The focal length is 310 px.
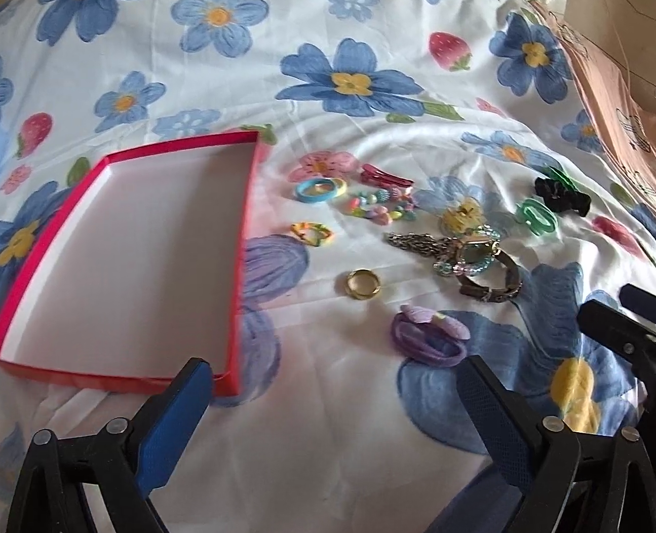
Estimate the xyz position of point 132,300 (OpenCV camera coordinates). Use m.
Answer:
(-0.143, 0.024, 0.196)

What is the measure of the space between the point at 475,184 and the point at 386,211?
0.452 ft

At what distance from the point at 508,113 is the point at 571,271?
0.578m

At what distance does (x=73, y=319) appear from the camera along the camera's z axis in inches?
7.00

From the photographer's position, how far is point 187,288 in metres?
0.206

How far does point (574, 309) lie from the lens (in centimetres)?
17.2

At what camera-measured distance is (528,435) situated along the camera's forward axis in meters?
0.059

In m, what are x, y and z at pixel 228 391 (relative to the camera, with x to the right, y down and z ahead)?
(-0.052, 0.064, 0.147)

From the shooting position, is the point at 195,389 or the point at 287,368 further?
the point at 287,368

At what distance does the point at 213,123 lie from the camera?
42.2 cm

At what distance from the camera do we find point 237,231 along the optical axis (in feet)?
0.813

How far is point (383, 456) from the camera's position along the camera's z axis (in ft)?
0.439

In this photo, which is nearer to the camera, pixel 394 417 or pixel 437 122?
pixel 394 417

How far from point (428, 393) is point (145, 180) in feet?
1.135

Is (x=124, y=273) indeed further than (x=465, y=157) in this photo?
No

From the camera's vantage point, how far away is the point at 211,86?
472 millimetres

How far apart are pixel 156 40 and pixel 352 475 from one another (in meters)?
0.656

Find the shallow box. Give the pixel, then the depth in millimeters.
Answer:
(127, 270), 215 millimeters
